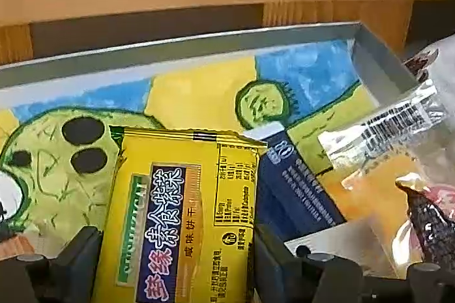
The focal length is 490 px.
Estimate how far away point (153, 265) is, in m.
0.134
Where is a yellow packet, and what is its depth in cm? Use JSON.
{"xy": [171, 281], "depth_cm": 13.1}
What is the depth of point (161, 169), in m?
0.154
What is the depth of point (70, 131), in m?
0.277
